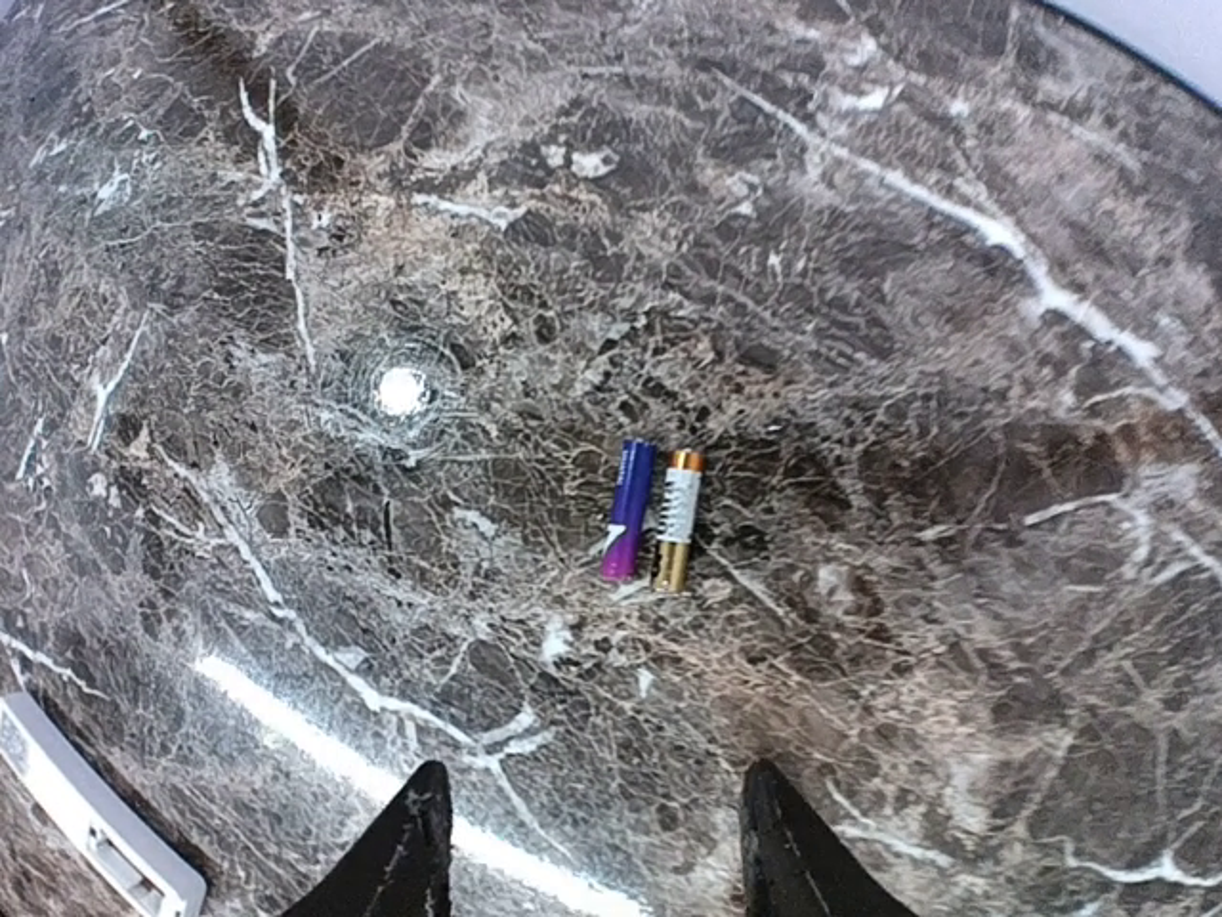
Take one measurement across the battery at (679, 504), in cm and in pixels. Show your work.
Real size: about 4.2 cm
Endpoints: (665, 592), (688, 452)
Size in the image = sqrt((688 - 665)^2 + (592 - 452)^2) = 142 px
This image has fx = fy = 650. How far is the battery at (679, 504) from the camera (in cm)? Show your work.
Depth = focal length * real size / size in the image = 650 * 4.2 / 142 = 19.2 cm
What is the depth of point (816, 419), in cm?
19.7
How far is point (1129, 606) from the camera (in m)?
0.171
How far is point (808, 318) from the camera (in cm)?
20.0
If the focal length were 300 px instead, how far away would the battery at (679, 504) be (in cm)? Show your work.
Depth = focal length * real size / size in the image = 300 * 4.2 / 142 = 8.9 cm
